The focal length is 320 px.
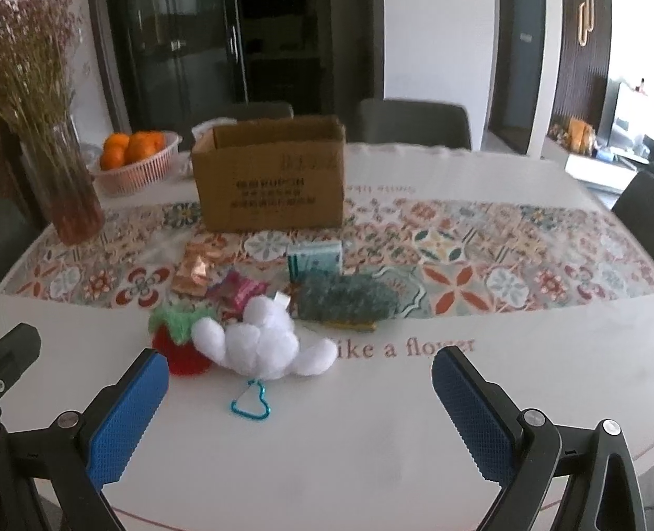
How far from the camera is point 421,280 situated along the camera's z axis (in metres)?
0.45

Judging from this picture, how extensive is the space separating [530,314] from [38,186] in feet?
2.90

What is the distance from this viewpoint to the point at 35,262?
47.9cm

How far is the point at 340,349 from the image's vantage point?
1.202 feet

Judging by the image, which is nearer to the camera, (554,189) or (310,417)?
(310,417)

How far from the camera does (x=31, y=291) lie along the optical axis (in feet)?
1.36

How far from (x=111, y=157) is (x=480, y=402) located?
0.81 metres

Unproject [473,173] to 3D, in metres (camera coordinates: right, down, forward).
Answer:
(0.368, -0.225, 0.721)

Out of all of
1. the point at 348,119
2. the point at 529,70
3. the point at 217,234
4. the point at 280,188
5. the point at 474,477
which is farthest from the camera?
the point at 529,70

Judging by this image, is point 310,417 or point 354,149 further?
point 354,149

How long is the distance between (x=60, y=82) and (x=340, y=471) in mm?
722

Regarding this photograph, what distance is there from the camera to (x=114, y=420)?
0.07 m

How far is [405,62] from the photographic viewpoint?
1.35m

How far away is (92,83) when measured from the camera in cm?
130.0

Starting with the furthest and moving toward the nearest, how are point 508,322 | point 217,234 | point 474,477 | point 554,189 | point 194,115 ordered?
point 194,115 > point 554,189 > point 217,234 > point 508,322 > point 474,477

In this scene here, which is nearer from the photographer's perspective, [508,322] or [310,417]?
[310,417]

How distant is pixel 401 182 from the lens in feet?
2.21

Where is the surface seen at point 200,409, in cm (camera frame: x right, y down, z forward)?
(-13.2, 15.6, 30.2)

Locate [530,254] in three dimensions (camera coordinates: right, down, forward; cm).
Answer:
(36.4, -1.6, 49.2)

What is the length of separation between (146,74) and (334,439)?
2.03 m

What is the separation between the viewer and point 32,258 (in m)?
0.49

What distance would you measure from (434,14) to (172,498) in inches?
73.51

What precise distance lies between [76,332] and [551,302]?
28.25 inches
